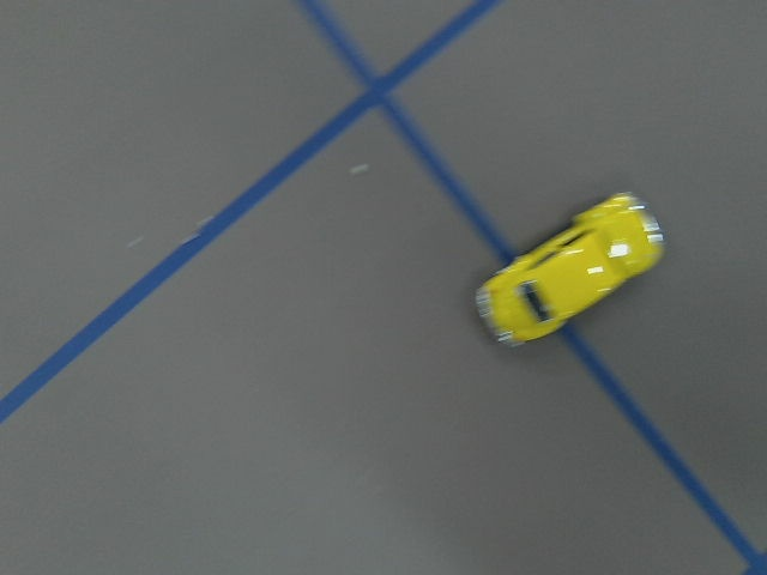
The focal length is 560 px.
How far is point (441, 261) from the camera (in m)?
0.338
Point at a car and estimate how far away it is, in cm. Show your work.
Position in the image: (611, 244)
Edge pixels: (550, 240), (592, 304)
Size in the image = sqrt((592 - 550)^2 + (304 - 240)^2) = 77 px
Actual size: about 4.4 cm
Distance = focal length * actual size / size in the image = 560 * 4.4 / 77 = 32.0 cm
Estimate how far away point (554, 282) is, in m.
0.312
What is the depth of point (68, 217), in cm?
31.7
